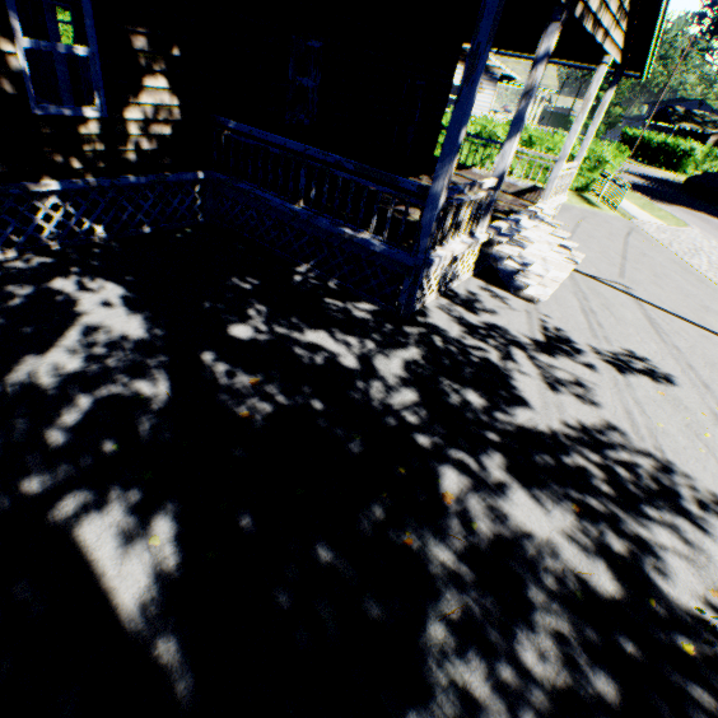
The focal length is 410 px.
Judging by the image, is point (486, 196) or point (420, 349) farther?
point (486, 196)

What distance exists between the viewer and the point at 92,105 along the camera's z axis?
9.61m

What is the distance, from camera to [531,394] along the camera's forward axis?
19.2 ft

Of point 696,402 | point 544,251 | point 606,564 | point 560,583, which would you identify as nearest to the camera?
point 560,583

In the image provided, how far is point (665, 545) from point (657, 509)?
0.47m

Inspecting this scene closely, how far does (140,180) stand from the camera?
23.2 ft

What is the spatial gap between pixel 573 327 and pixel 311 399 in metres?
5.71

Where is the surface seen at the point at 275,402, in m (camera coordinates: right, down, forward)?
(-0.97, 0.51, 4.69)

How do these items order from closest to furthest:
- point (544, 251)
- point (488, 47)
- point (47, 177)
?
point (488, 47) < point (47, 177) < point (544, 251)

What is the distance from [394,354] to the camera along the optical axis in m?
6.00

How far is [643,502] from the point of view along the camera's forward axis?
456 centimetres

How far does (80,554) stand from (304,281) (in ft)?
17.6

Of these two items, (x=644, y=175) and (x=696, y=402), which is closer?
(x=696, y=402)

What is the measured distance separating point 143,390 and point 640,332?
8995mm

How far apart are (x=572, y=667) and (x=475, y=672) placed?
0.77 m

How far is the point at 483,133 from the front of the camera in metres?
21.2

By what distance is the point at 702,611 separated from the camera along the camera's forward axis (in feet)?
11.8

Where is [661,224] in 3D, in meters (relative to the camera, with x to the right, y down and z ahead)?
(13.14, -5.85, 18.16)

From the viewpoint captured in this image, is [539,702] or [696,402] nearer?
[539,702]

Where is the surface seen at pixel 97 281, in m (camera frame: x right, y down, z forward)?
(-3.96, -1.16, 6.05)

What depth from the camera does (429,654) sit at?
2.92 metres

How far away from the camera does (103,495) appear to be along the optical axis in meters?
3.38

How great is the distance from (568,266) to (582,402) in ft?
19.0
